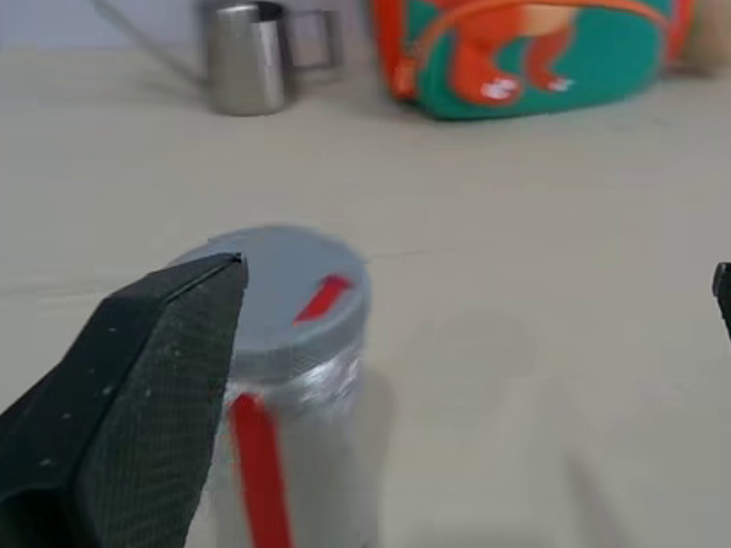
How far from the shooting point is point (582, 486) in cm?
23.6

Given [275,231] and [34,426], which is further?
[275,231]

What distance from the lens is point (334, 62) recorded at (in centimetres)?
58.4

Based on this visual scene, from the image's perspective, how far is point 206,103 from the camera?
1.852 ft

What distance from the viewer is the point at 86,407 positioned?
2.62 inches

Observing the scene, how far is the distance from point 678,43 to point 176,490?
1.842 feet

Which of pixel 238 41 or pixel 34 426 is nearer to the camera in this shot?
pixel 34 426

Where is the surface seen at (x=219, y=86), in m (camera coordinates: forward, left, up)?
(0.534, 0.110, 0.143)

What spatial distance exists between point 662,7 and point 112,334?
1.713 ft

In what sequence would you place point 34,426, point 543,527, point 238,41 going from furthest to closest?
point 238,41 > point 543,527 > point 34,426

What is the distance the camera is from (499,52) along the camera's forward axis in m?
0.47

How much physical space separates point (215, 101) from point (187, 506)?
496mm

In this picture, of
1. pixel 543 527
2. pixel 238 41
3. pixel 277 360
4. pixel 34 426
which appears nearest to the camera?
pixel 34 426

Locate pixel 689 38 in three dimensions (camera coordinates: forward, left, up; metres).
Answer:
(0.533, -0.261, 0.191)

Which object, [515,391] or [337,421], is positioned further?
[515,391]

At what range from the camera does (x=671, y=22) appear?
498mm

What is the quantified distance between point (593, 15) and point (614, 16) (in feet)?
0.06

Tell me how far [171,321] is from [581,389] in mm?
226

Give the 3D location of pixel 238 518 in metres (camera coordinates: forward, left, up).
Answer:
(0.173, 0.030, -0.058)

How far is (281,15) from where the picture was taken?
1.708 ft

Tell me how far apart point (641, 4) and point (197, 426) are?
0.50 meters

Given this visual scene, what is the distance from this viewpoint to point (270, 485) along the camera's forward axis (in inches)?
6.48

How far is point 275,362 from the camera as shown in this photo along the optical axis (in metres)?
0.15
